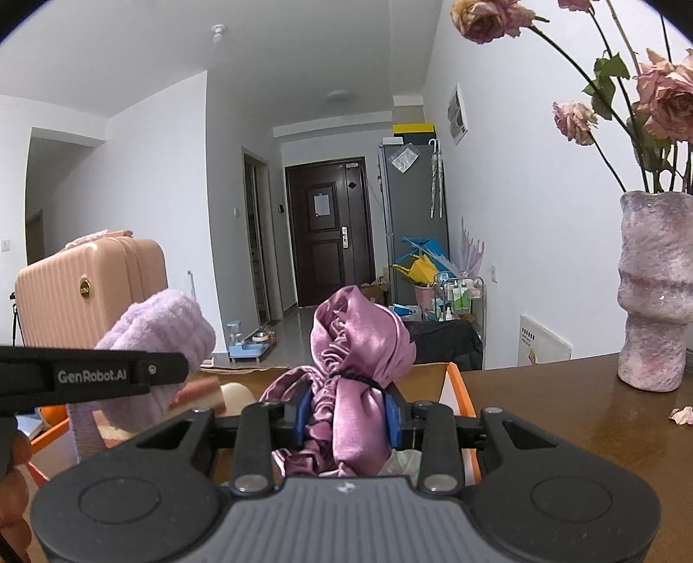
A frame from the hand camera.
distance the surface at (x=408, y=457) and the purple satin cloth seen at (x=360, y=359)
0.09 m

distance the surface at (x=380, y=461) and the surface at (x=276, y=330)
3.62 m

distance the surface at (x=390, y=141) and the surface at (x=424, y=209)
0.69 m

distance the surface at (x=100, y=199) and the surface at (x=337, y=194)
3.12 m

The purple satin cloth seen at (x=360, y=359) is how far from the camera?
0.13 m

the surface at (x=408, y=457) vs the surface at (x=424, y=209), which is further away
the surface at (x=424, y=209)

